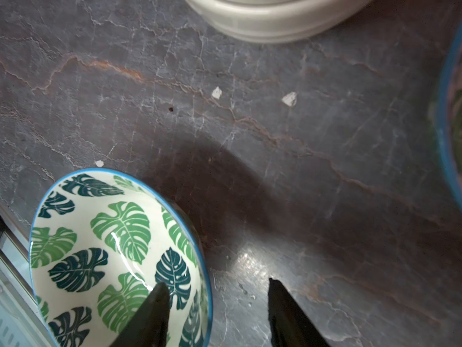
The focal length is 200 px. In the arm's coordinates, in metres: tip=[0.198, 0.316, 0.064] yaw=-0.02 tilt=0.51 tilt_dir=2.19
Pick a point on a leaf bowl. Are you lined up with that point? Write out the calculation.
Leaf bowl: pixel (115, 241)
Going straight down, the gripper lands at: (238, 251)
Error right in the image ≈ -0.094 m
Error up in the image ≈ 0.000 m
Image right, in the arm's axes = (cos(yaw), sin(yaw)) = (cos(-0.02), sin(-0.02)) = (1.000, -0.020)
Image up, in the arm's axes = (-sin(yaw), cos(yaw)) = (0.020, 1.000)
Move = error right × image right + error up × image up = -0.094 × (1.000, -0.020) + 0.000 × (0.020, 1.000) = (-0.094, 0.002) m
New position = tip + move = (0.198, 0.316) + (-0.094, 0.002) = (0.104, 0.318) m
Distance to move = √((-0.094)² + 0.002²) = 0.094 m
Lined up (within 0.02 m)? 0.094 ≥ 0.02, so no
